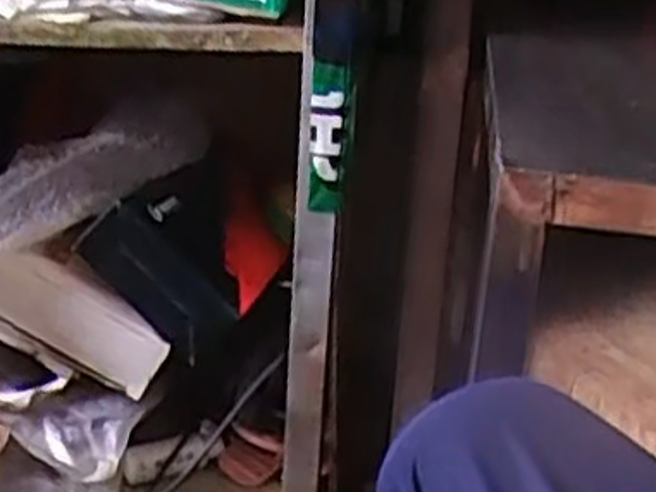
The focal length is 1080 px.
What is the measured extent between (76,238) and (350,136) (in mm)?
228

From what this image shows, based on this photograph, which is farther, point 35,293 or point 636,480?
point 35,293

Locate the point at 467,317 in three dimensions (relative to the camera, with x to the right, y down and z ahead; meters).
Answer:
(0.175, 0.090, 1.350)

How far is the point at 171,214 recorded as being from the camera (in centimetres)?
79.5

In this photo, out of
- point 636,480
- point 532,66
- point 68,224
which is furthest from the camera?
point 68,224

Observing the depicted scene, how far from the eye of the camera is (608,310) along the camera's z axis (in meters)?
0.82

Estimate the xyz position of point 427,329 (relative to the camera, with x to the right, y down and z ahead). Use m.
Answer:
(0.069, 0.058, 0.741)

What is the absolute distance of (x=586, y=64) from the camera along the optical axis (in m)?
0.70

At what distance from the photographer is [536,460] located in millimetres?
431

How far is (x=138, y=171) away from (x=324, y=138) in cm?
19.2

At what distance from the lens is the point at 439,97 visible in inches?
27.35

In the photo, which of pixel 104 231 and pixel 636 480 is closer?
pixel 636 480

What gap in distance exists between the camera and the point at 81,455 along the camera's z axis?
78.4cm

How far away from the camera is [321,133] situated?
2.243 ft

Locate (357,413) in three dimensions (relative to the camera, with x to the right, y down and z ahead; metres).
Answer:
(0.033, 0.190, 1.213)

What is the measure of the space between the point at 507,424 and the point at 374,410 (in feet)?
2.56

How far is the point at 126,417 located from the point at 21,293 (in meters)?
0.12

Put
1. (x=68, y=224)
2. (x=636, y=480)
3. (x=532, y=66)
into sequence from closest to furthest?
1. (x=636, y=480)
2. (x=532, y=66)
3. (x=68, y=224)

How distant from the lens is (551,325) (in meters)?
0.80

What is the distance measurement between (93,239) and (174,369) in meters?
0.11

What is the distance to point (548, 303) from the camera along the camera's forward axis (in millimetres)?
828

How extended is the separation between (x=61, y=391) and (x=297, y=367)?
0.18 metres
